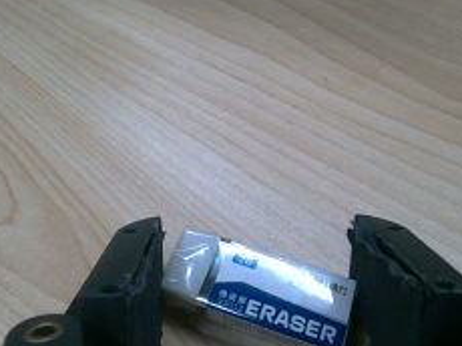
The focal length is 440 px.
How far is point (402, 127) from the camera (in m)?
0.140
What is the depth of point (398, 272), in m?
0.073
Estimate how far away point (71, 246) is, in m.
0.121
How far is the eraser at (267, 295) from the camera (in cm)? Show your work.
True size ≈ 3.6 cm
Edge pixels: (170, 263), (349, 323)
Size in pixels = sqrt((349 - 170)^2 + (323 - 263)^2) = 189 px
Distance from the camera = focal length * true size / size in pixels = 440 * 3.6 / 189 = 8.4 cm
